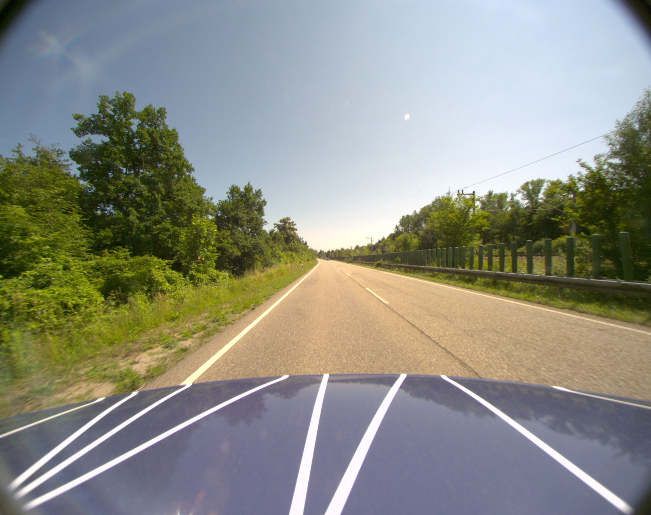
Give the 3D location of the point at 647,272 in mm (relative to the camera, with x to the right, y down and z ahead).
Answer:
(9872, 398, 7034)

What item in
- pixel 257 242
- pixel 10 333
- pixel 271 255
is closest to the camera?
pixel 10 333

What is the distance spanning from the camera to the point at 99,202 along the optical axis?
18541mm

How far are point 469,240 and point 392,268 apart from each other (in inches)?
328

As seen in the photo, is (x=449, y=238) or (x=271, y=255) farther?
(x=271, y=255)

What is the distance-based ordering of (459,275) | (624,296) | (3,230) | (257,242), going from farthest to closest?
(257,242) > (459,275) > (624,296) > (3,230)

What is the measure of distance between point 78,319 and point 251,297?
5.85m

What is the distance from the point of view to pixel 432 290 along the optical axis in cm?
1042

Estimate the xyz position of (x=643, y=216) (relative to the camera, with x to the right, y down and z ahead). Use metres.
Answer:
(9.92, -1.36, 7.16)

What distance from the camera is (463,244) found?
63.1ft

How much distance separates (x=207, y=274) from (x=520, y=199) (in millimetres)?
92579

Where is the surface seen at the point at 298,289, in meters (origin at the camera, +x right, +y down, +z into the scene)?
(-1.59, 1.63, 12.88)

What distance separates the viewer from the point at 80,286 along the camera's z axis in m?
5.47

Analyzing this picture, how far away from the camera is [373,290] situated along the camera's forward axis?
37.0 feet

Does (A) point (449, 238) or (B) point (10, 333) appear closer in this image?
(B) point (10, 333)

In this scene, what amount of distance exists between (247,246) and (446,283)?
3000 cm

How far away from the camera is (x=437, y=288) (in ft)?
36.2

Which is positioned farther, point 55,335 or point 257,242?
point 257,242

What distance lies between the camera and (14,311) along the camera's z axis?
4205mm

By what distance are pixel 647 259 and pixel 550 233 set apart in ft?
152

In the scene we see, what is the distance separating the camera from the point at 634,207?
299 inches

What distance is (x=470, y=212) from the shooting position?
60.2 ft

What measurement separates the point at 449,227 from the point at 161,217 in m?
24.2
